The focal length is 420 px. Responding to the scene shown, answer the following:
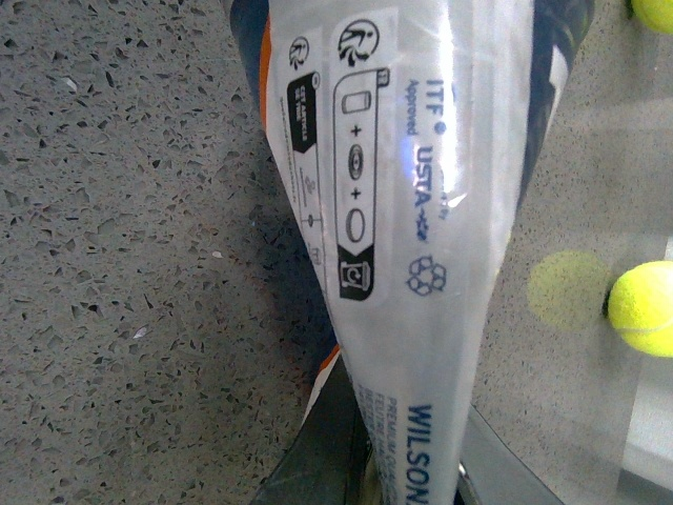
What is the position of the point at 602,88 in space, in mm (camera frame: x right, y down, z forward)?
(167, -107, 262)

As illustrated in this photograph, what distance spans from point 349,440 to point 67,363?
0.244 feet

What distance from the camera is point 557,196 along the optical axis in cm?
24.5

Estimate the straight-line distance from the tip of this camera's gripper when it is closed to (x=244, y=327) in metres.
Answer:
0.045

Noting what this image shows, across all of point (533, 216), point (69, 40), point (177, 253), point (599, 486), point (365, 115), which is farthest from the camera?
point (599, 486)

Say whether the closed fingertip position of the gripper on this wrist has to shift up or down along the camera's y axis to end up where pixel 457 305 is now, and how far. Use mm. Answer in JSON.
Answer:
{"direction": "up", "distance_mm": 16}

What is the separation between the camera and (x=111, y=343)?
0.105m

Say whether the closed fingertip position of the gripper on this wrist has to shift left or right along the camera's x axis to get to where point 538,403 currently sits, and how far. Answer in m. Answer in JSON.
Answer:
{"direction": "right", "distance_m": 0.122}

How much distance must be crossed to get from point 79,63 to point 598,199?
303 millimetres

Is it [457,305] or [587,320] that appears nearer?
[457,305]

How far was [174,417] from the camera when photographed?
11.7cm

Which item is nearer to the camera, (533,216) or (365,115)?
(365,115)

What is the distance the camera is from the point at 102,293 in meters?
0.102

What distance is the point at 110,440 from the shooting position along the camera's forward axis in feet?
0.353

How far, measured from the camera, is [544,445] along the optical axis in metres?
0.283

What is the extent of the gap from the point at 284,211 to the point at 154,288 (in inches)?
1.73

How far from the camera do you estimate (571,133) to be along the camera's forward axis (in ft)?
0.800

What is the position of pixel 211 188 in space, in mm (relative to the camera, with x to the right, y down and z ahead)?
(-35, -19, 116)

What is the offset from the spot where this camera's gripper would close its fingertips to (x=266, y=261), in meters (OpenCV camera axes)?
(-0.030, -0.021, 0.029)

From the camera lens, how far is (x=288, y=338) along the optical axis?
0.138 metres

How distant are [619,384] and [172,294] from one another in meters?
0.403

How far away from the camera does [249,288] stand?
0.416 ft

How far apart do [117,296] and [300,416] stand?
0.244ft

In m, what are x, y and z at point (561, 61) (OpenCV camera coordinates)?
(0.032, -0.028, 0.060)

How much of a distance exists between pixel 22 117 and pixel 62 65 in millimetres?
14

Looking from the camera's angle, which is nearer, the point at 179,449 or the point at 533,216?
the point at 179,449

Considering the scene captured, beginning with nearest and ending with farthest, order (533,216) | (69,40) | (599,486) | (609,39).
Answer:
(69,40) → (533,216) → (609,39) → (599,486)
